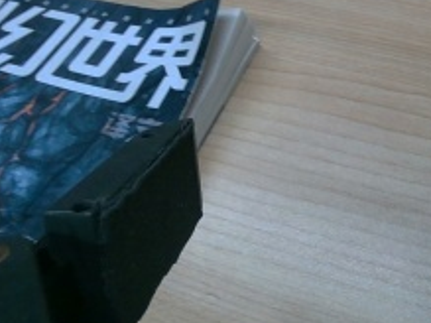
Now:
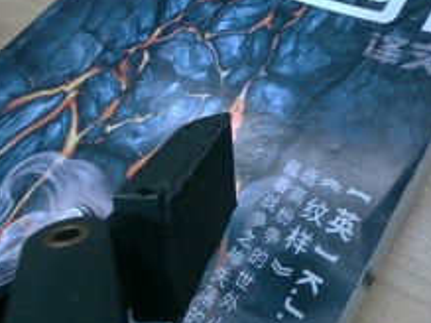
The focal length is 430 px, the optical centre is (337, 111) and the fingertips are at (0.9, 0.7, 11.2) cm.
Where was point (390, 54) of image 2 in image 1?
[120, 130]
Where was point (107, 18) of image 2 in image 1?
out of view
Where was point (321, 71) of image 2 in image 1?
[66, 151]
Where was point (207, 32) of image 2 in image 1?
out of view
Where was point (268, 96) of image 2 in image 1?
[16, 179]
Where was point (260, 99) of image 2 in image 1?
[9, 183]
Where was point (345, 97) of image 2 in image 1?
[79, 173]
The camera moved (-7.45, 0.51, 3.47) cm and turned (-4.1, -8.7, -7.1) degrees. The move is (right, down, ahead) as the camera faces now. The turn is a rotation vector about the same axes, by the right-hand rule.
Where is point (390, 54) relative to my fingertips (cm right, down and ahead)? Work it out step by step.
Same point in image 1: (120, 130)
Lens distortion: small
With the camera's turn undone = (120, 130) rotated by (4.1, 8.7, 7.1) degrees = (197, 78)
Parallax in x = 197 − 390 = -193 px
Pixels from centre = 197 − 337 = -140 px
Depth = (focal length × move right − pixels from centre × move ahead) ÷ parallax = (430 × (-7.45) − (-140) × 3.47) ÷ (-193) = (-3203.5 − (-485.8)) ÷ (-193) = -2717.7 ÷ (-193) = 14.1 cm
Right of the camera = (x − centre x) × depth ÷ focal length = (390 − 337) × 14.1 ÷ 430 = 1.7 cm
Down from the camera = (y − centre y) × depth ÷ focal length = (54 − 111) × 14.1 ÷ 430 = -1.9 cm
From the fingertips = (right, down, depth) − fingertips = (1.7, -1.9, 14.1) − (0.9, 0.7, 11.2) = (0.8, -2.6, 2.9) cm
Would closing now pinch that exact spot? no
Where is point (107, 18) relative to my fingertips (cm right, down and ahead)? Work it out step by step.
Same point in image 1: out of view, so can't triangulate
Depth by eye ≈ 18.2 cm
Right of the camera ≈ -9.9 cm
Down from the camera ≈ -4.0 cm
From the fingertips = (right, down, depth) − fingertips = (-9.9, -4.0, 18.2) − (0.9, 0.7, 11.2) = (-10.8, -4.7, 7.0) cm
Would closing now pinch that exact spot? no
